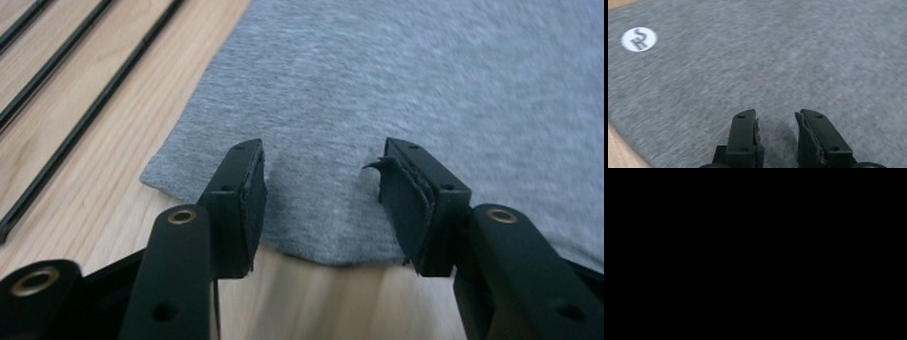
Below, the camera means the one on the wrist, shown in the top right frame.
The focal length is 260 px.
gripper opening for the small white logo seen at (x=640, y=38) (centimeters) = 2.0
the small white logo seen at (x=640, y=38) range from camera (centimeters) = 14.3
